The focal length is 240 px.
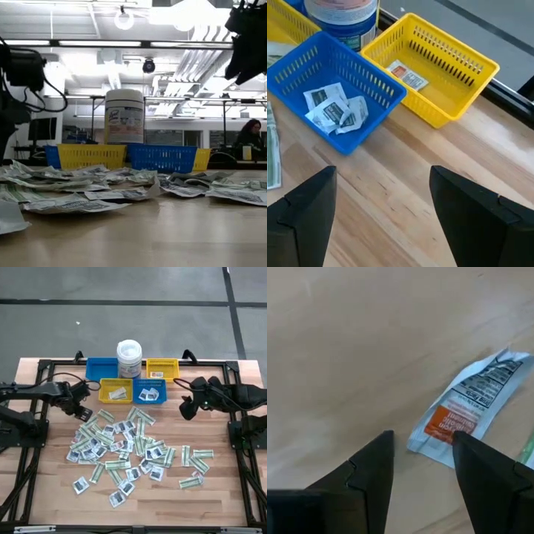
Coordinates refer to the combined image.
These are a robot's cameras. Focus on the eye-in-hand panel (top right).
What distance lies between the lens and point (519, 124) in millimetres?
371

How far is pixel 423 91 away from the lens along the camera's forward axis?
14.50 inches

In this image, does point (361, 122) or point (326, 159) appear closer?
point (326, 159)

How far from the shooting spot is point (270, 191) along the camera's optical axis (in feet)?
0.894

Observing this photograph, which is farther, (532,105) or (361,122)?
(532,105)

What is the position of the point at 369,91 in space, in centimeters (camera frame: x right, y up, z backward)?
(-4.5, 6.0, -34.0)

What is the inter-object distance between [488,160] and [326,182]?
0.963ft

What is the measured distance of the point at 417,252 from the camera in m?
0.274

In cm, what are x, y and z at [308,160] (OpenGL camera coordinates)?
(-11.9, -3.5, -29.8)

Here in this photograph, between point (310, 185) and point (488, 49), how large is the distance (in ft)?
6.094

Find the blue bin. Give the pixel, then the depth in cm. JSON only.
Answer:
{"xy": [334, 82], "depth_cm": 35.1}

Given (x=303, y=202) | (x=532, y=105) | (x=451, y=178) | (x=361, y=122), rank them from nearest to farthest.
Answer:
(x=303, y=202), (x=451, y=178), (x=361, y=122), (x=532, y=105)

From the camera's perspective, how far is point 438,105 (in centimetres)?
36.3

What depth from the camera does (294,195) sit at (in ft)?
0.230

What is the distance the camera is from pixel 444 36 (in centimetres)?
35.1

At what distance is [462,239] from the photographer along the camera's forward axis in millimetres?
82

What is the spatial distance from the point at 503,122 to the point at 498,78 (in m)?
1.378

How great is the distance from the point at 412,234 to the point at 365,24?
28.1cm
